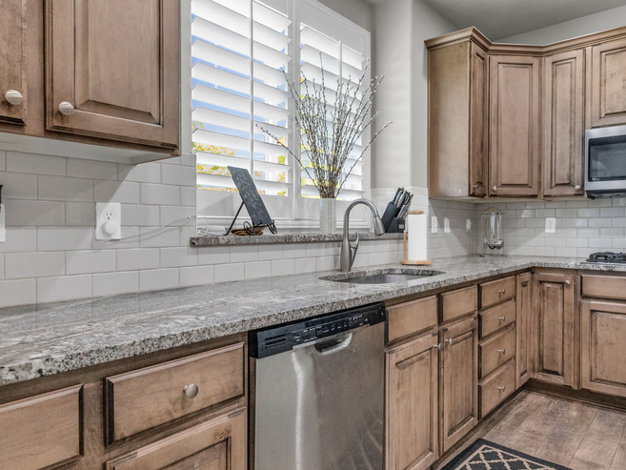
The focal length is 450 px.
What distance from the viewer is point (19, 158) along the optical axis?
142 cm

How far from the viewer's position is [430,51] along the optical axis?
320cm

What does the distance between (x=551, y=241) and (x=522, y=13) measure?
1760mm

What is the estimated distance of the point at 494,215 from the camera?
3666 mm

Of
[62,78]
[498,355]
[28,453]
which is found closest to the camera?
[28,453]

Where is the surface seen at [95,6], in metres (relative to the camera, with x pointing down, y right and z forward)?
(-0.62, -0.59, 1.26)

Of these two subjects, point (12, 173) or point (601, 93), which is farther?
point (601, 93)

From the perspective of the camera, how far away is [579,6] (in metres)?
3.15

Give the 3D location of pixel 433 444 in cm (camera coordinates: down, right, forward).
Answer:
(96, 55, 201)

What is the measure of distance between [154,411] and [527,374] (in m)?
2.72

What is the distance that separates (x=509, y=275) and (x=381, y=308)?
145 cm

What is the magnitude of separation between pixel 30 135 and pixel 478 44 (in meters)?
2.95

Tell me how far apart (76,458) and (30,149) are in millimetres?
939

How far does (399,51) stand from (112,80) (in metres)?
2.29

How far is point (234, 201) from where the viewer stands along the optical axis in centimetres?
219

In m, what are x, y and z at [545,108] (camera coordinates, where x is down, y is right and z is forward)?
(-0.93, 1.71, 3.19)

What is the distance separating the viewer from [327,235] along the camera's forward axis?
2.41 metres

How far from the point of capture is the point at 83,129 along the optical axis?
1.24 m

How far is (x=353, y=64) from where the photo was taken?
3001mm

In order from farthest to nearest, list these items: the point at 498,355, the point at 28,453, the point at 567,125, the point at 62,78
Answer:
the point at 567,125 > the point at 498,355 > the point at 62,78 > the point at 28,453

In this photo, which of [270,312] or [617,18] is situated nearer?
[270,312]

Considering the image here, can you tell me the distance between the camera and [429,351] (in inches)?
77.5

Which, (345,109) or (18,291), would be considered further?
(345,109)
